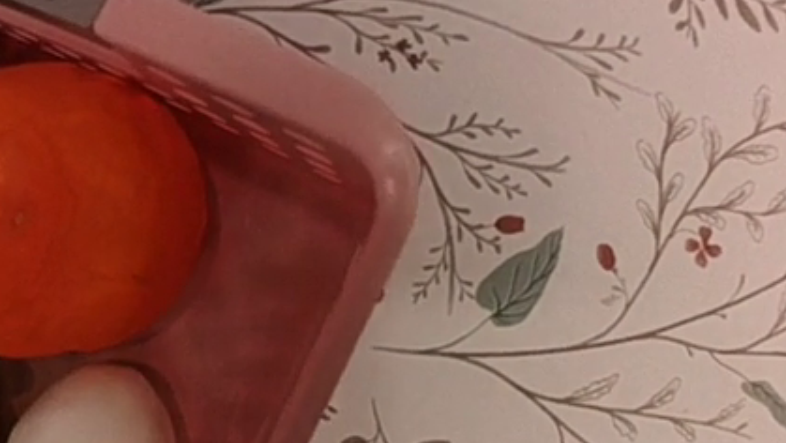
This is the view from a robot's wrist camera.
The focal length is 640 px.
[request] From the viewpoint of someone looking back toward the camera, is the orange ball right of the green leaf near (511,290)?
[reply] yes
[request] Sweeping a sheet leftward across the whole view, which ends up covered last: the green leaf or the orange ball?
[reply] the orange ball
[request] Suppose you set the green leaf and the orange ball one over the other. Which one could fully conceal the other beneath it, the orange ball or the green leaf?
[reply] the orange ball
[request] With a close-up lens at one fixed working distance, which of the orange ball or the green leaf would take less scanning to image completely?
[reply] the green leaf
